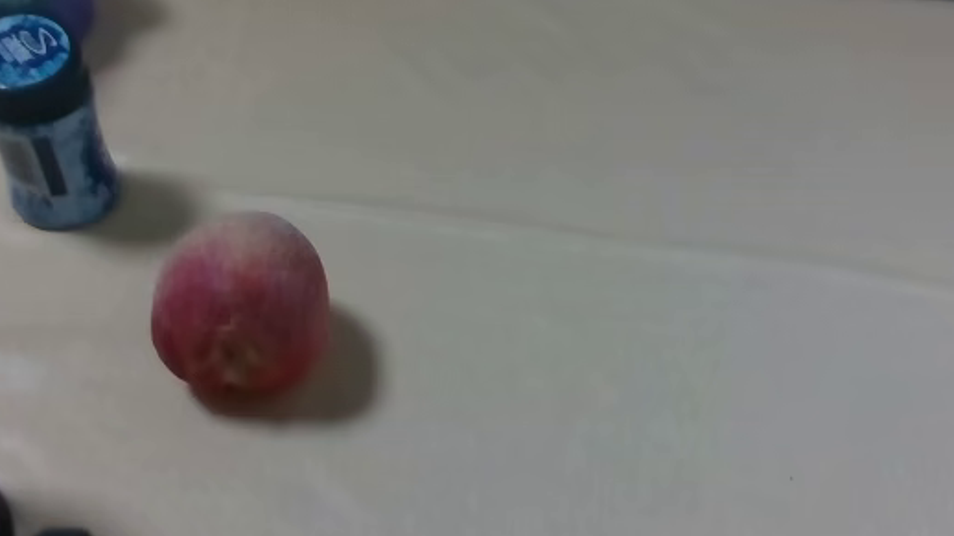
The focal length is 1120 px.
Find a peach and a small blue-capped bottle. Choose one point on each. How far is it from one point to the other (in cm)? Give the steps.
Peach: pixel (240, 306), depth ≈ 42.2 cm
Small blue-capped bottle: pixel (30, 89), depth ≈ 46.1 cm
Offset across the image ≈ 12.9 cm
Depth offset = 46.1 - 42.2 = 3.9 cm
Total distance = sqrt(offset across the image^2 + depth offset^2) = sqrt(12.9^2 + 3.9^2) = 13.5 cm
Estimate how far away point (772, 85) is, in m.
0.62
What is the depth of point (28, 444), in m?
0.44
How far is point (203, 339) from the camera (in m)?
0.43
